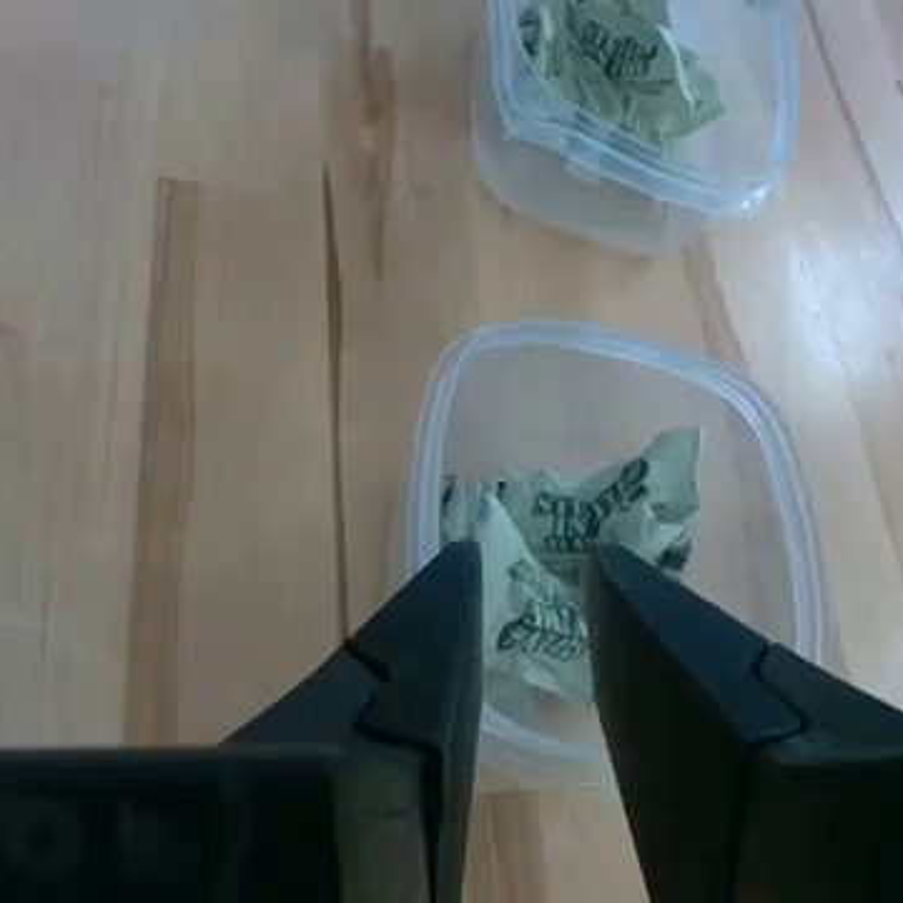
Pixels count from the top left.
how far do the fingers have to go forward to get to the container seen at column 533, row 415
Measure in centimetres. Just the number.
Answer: 10.8
